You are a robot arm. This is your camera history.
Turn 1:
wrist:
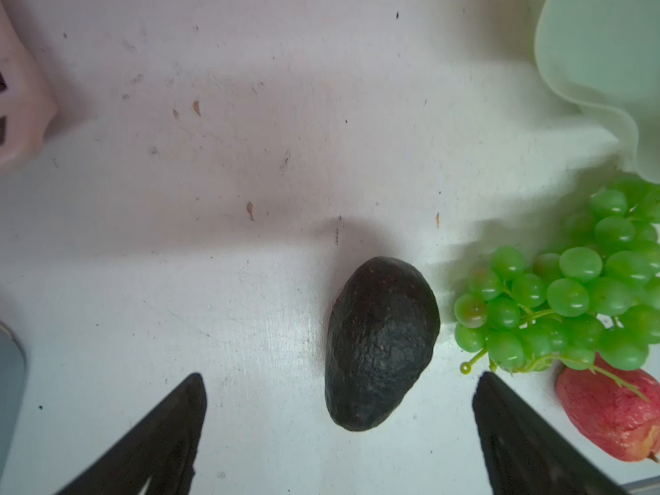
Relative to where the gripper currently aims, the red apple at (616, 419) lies 169 mm to the right and 92 mm down.
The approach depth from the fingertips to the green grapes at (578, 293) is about 60 mm.
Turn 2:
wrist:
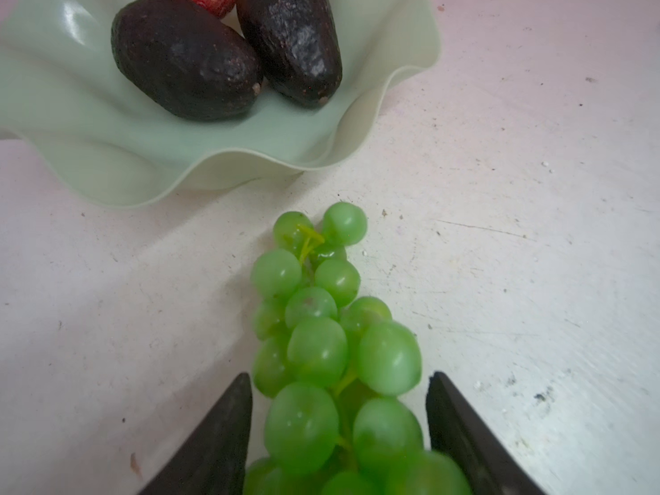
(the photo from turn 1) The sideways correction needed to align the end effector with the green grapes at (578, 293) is 126 mm to the right.
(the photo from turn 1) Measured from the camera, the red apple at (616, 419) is 179 mm away.
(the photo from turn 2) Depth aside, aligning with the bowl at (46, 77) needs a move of 148 mm to the left and 81 mm up.
